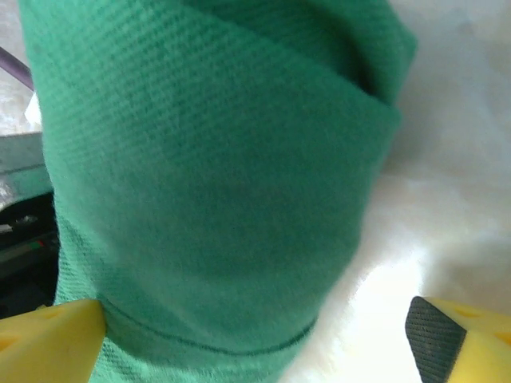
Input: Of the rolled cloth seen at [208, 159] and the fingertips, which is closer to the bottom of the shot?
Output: The fingertips
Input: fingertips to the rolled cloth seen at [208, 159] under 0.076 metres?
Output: Yes
